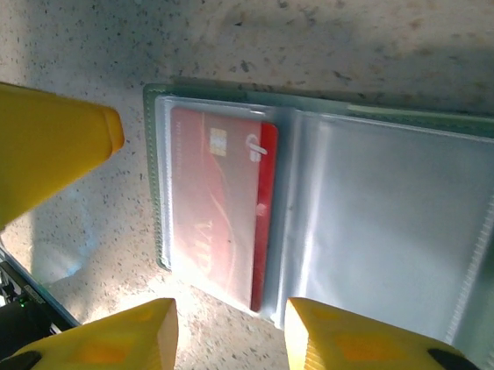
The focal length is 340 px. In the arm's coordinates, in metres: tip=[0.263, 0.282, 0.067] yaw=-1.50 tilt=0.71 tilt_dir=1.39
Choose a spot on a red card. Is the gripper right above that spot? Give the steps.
Red card: pixel (223, 155)
Going straight down, the gripper lands at: (314, 248)
Offset right in the picture ~ -0.040 m
Offset up in the picture ~ 0.032 m
Picture right, in the arm's axes = (cos(yaw), sin(yaw)) = (cos(-1.50), sin(-1.50)) = (0.071, -0.997)
Picture up, in the arm's axes = (-sin(yaw), cos(yaw)) = (0.997, 0.071)
Move = offset right * picture right + offset up * picture up = -0.040 * (0.071, -0.997) + 0.032 * (0.997, 0.071) = (0.029, 0.042) m
New position = tip + move = (0.263, 0.282) + (0.029, 0.042) = (0.292, 0.324) m
Length of the move = sqrt(0.029**2 + 0.042**2) = 0.051 m
Lined up (within 0.02 m)? 0.051 >= 0.02, so no
